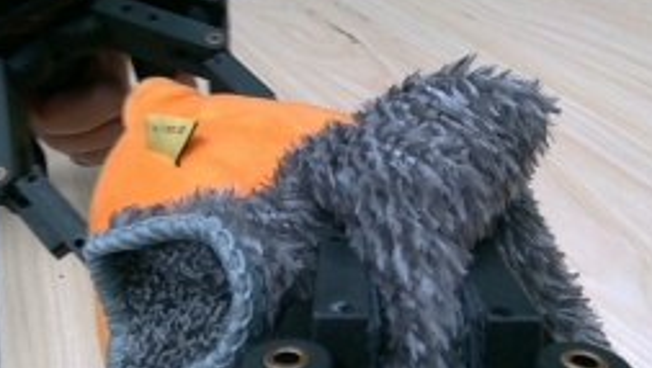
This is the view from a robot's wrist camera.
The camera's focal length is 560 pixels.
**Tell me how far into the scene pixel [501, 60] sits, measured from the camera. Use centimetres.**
approx. 36.2 cm

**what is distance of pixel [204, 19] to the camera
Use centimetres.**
approx. 21.8 cm

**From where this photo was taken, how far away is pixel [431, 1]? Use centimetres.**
approx. 45.5 cm

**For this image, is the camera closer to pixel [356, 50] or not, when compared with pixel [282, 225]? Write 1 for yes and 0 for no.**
0

